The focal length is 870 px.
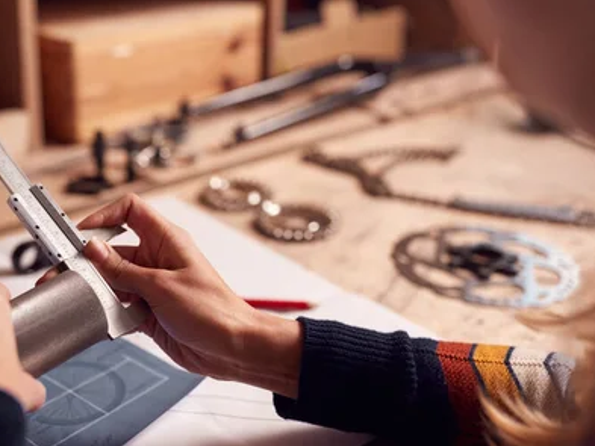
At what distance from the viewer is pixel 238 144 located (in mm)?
1257

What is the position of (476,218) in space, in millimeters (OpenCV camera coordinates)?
(218, -6, 1087)

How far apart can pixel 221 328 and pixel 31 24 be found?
65 centimetres

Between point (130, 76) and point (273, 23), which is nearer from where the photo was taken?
point (130, 76)

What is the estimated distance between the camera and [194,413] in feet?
2.26

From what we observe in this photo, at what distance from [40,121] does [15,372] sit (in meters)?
0.72

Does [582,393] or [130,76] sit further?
[130,76]

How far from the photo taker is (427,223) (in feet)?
3.49

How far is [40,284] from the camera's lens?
61 centimetres

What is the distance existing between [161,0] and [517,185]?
2.20ft

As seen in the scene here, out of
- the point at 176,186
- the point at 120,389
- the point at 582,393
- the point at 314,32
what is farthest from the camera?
the point at 314,32

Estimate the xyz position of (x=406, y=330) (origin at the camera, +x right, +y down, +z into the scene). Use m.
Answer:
(0.10, 0.10, 0.80)

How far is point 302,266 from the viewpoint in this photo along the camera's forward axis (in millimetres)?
930

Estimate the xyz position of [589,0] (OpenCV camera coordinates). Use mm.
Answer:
(130, -100, 397)

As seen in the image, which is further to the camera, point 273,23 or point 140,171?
point 273,23

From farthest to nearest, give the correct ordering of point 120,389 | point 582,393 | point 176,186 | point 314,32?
point 314,32
point 176,186
point 120,389
point 582,393

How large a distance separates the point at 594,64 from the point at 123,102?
96 cm

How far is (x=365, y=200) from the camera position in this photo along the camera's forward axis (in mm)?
1122

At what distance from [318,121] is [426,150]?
19 centimetres

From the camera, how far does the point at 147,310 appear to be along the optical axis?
687 mm

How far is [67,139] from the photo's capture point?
1.24 m

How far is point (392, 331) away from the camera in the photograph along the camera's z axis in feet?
2.49

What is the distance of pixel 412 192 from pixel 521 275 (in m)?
0.26
